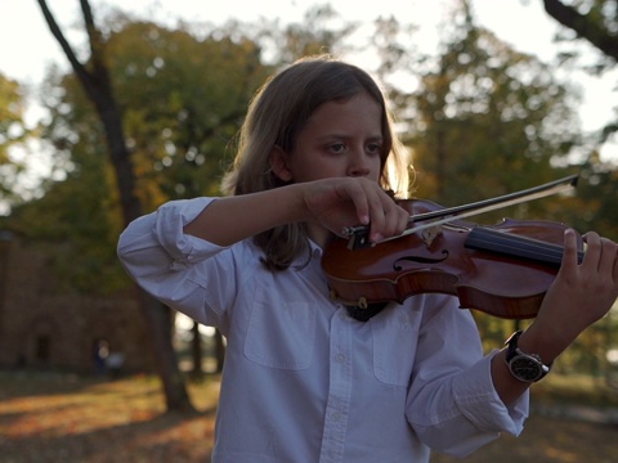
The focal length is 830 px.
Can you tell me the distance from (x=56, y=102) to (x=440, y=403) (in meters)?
23.4

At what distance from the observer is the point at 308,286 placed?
1.95 metres

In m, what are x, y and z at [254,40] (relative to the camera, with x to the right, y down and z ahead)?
(-1.26, -4.39, 19.09)

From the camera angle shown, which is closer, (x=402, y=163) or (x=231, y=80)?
(x=402, y=163)

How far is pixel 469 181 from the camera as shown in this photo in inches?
651

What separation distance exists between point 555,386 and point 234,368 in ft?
99.3

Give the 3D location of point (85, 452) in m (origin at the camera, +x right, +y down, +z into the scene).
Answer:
(-2.66, 2.63, 9.87)

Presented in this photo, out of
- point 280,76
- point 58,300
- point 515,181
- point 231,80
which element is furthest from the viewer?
point 58,300

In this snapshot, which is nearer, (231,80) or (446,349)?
(446,349)

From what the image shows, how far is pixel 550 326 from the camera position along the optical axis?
1668 millimetres

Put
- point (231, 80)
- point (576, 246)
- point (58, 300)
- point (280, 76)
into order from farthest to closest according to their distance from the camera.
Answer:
point (58, 300) > point (231, 80) > point (280, 76) > point (576, 246)

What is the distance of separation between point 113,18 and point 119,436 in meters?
9.41

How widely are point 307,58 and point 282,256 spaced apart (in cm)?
66

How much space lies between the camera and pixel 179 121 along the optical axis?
717 inches

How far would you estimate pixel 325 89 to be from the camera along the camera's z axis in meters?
2.05

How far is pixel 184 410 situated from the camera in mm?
13535

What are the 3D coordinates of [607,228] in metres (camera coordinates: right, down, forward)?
(5.60, -0.06, 15.76)

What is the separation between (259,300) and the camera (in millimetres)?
1888

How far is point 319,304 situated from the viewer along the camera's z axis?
1.93 m

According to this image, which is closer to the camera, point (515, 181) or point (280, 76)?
point (280, 76)

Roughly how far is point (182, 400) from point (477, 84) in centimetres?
735

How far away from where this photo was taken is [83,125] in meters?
22.5

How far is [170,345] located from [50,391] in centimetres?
1110
